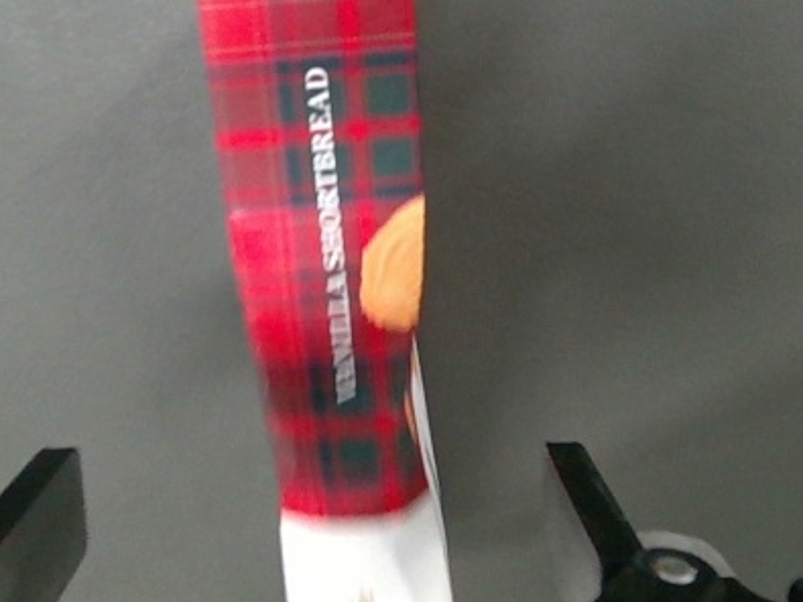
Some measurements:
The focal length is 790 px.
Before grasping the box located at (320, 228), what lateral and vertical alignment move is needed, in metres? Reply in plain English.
It needs 0.003m to the right and 0.046m up.
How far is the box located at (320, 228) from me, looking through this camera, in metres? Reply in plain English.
The box located at (320, 228) sits about 0.160m away.
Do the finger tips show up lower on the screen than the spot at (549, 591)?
No.
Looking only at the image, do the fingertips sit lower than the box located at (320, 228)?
Yes.
